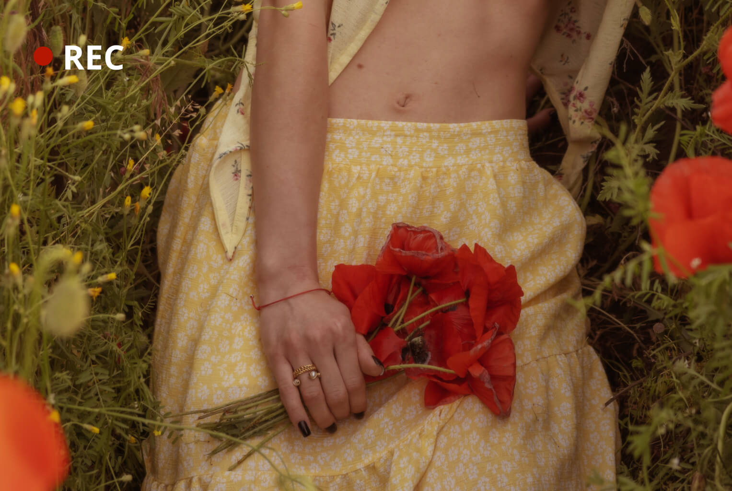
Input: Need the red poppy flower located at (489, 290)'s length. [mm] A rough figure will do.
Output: 89 mm
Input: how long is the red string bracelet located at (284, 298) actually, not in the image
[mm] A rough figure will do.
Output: 77 mm
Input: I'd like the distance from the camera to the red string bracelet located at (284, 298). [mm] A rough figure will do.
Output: 960 mm
